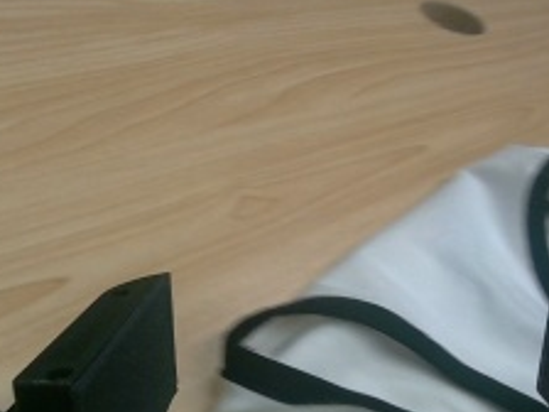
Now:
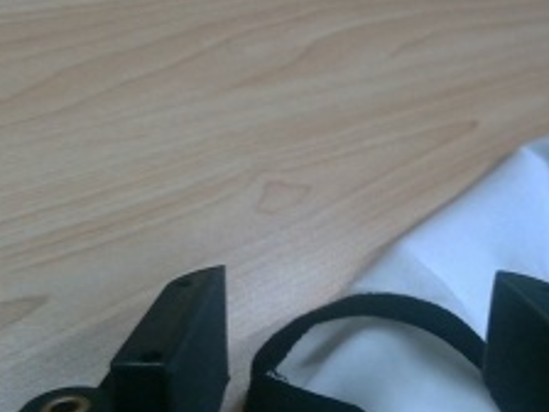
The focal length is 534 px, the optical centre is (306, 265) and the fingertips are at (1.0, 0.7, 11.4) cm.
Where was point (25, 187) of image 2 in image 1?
[54, 203]
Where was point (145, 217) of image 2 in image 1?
[145, 222]
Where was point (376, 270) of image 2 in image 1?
[329, 272]
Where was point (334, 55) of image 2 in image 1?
[304, 98]
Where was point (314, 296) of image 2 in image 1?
[279, 281]
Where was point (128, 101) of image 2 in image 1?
[133, 140]
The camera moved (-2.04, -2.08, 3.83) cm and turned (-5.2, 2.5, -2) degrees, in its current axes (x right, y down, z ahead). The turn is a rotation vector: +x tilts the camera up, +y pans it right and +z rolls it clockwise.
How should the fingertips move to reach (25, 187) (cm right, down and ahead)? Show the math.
Match in image 1: (54, 203)
Lens distortion: small
Without the rotation = (54, 203) rotated by (5.2, -2.5, 2) degrees = (24, 142)
Disparity in y = 142 - 187 = -45 px
Pixels from centre = 142 - 265 = -123 px
Depth = (focal length × move down - pixels from centre × move ahead) / disparity = (534 × (-2.08) - (-123) × 3.83) / (-45) = (-1110.72 - (-471.09)) / (-45) = -639.63 / (-45) = 14.2 cm
Right of the camera = (x - centre x) × depth / focal length = (25 - 306) × 14.2 / 534 = -7.5 cm
Down from the camera = (y - centre y) × depth / focal length = (187 - 265) × 14.2 / 534 = -2.1 cm
Offset = (right, down, depth) - fingertips = (-7.5, -2.1, 14.2) - (1.0, 0.7, 11.4) = (-8.5, -2.8, 2.8) cm
Would the fingertips close on that exact spot? no
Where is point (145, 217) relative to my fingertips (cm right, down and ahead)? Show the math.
Match in image 1: (145, 222)
Lens distortion: small
Without the rotation = (145, 222) rotated by (5.2, -2.5, 2) degrees = (120, 166)
Disparity in y = 166 - 217 = -51 px
Pixels from centre = 166 - 265 = -99 px
Depth = (focal length × move down - pixels from centre × move ahead) / disparity = (534 × (-2.08) - (-99) × 3.83) / (-51) = (-1110.72 - (-379.17)) / (-51) = -731.55 / (-51) = 14.3 cm
Right of the camera = (x - centre x) × depth / focal length = (145 - 306) × 14.3 / 534 = -4.3 cm
Down from the camera = (y - centre y) × depth / focal length = (217 - 265) × 14.3 / 534 = -1.3 cm
Offset = (right, down, depth) - fingertips = (-4.3, -1.3, 14.3) - (1.0, 0.7, 11.4) = (-5.3, -2.0, 2.9) cm
Would the fingertips close on that exact spot? no
